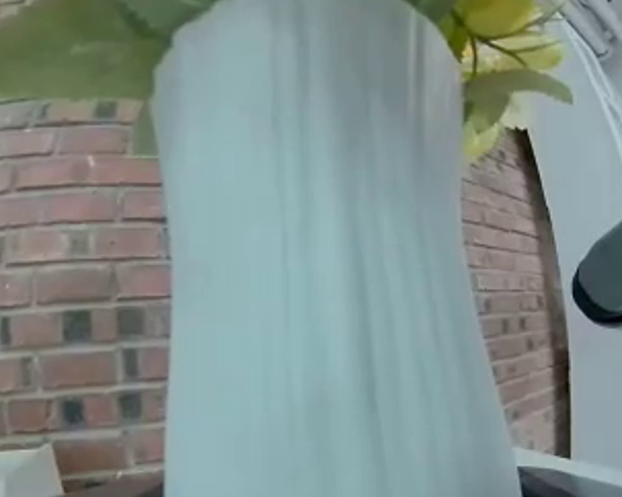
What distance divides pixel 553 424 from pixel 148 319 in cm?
114.5

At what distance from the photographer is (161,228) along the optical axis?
1.586 feet

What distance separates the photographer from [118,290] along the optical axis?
0.43 m

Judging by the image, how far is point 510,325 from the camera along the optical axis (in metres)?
0.72

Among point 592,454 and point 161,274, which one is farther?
point 592,454

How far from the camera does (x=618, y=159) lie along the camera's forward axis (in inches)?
25.52

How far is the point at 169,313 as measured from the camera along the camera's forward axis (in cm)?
44.9

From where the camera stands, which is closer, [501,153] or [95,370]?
[95,370]

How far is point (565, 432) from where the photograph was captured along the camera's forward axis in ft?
2.37

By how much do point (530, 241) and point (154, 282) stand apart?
1028mm

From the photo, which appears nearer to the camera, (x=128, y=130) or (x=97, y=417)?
(x=97, y=417)

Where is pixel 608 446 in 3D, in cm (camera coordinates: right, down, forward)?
(83.5, 50.4, 50.9)

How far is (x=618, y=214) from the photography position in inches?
25.14

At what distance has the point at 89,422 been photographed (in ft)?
1.17

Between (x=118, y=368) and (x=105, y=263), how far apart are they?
0.16 meters

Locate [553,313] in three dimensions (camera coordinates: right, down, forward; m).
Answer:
(0.800, 0.176, 0.831)

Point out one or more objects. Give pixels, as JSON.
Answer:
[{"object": "white ribbed vase", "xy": [329, 426]}]

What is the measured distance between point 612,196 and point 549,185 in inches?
8.30
